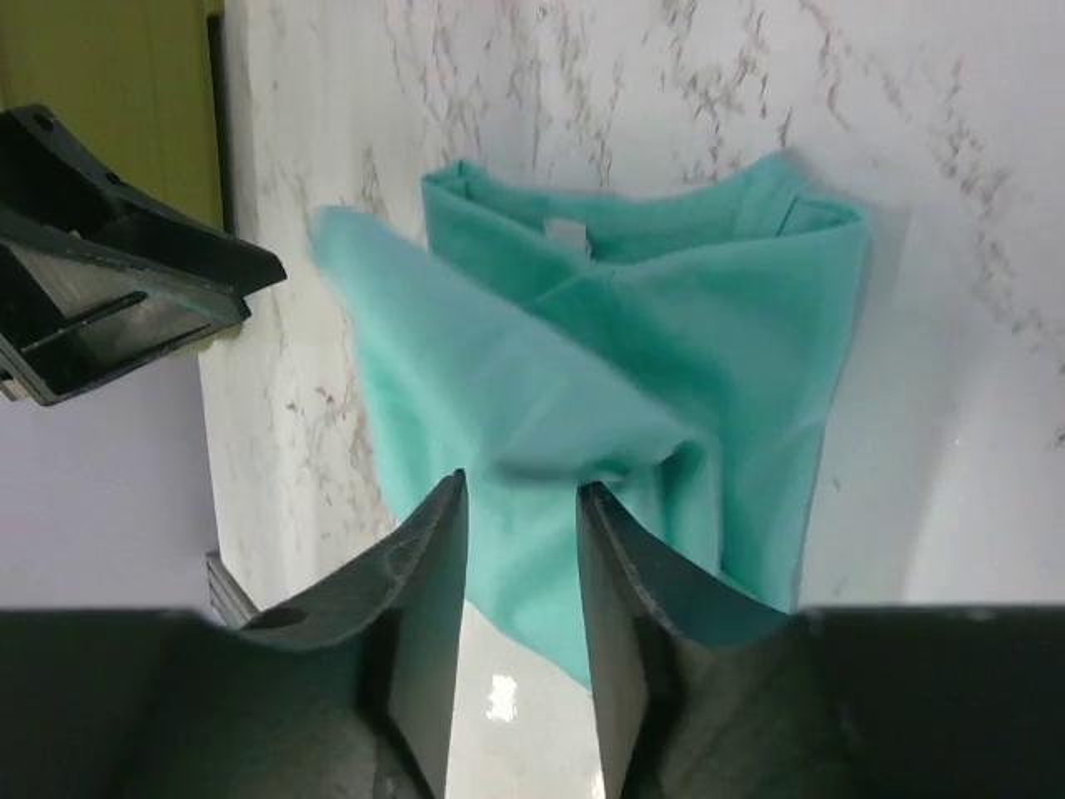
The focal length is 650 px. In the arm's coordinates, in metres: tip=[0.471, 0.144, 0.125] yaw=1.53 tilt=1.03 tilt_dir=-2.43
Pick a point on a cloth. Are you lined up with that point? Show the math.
Cloth: at (656, 357)
Where the gripper would land if lowered vertically: (629, 460)
Gap right in the picture ≈ -0.030 m (measured in the arm's xy plane; from this camera angle, the point appears right of the landing spot)
Gap up in the picture ≈ 0.021 m
Picture right, in the arm's axes = (cos(yaw), sin(yaw)) = (cos(1.53), sin(1.53)) = (0.041, 0.999)
Picture up, in the arm's axes = (-sin(yaw), cos(yaw)) = (-0.999, 0.041)
Move = gap right · picture right + gap up · picture up = -0.030 · (0.041, 0.999) + 0.021 · (-0.999, 0.041) = (-0.022, -0.029) m
Target = tip + move = (0.471, 0.144) + (-0.022, -0.029) = (0.449, 0.115) m
Length of the move = √((-0.022)² + (-0.029)²) = 0.036 m
Lined up (within 0.02 m)? 0.036 ≥ 0.02, so no
